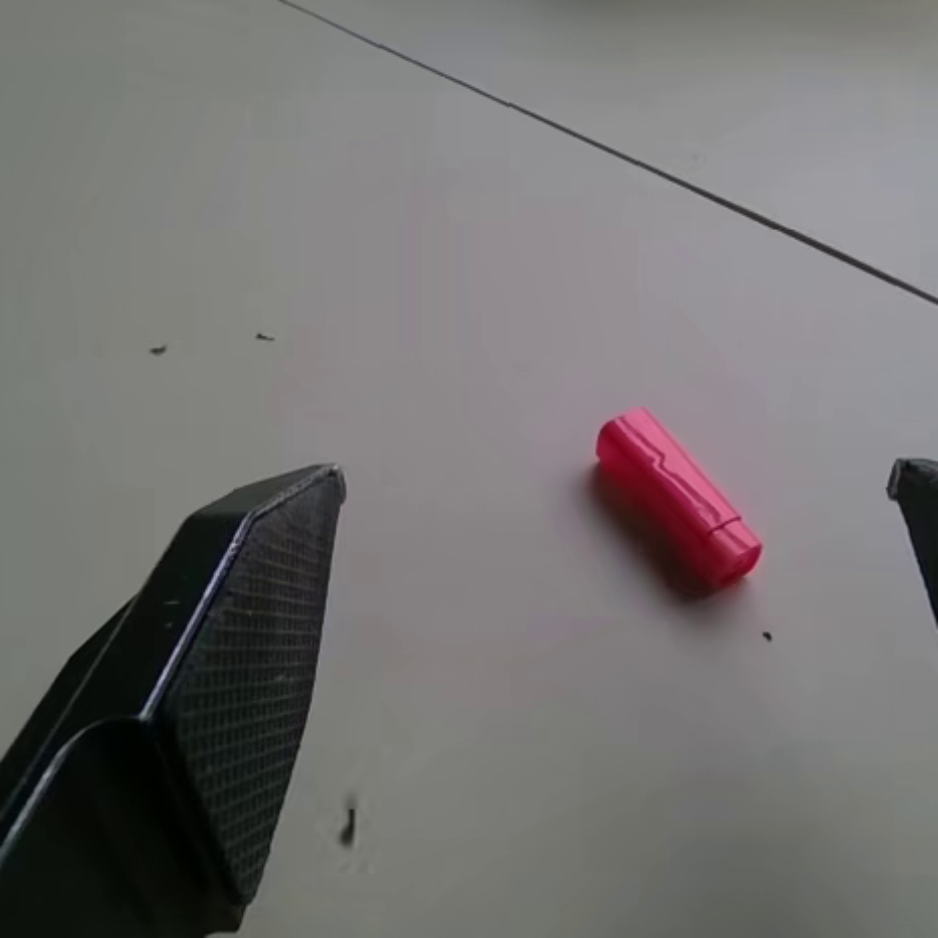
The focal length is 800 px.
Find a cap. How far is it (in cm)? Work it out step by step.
Location: (677, 500)
Edge pixels: (609, 420), (746, 573)
Size in pixels = √((746 − 609)² + (573 − 420)²) = 205 px
True size ≈ 3.5 cm
Depth = focal length × true size ÷ size in pixels = 800 × 3.5 ÷ 205 = 13.7 cm
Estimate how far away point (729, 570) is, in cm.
12.6
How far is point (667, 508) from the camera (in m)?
0.13
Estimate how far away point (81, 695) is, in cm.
5.8
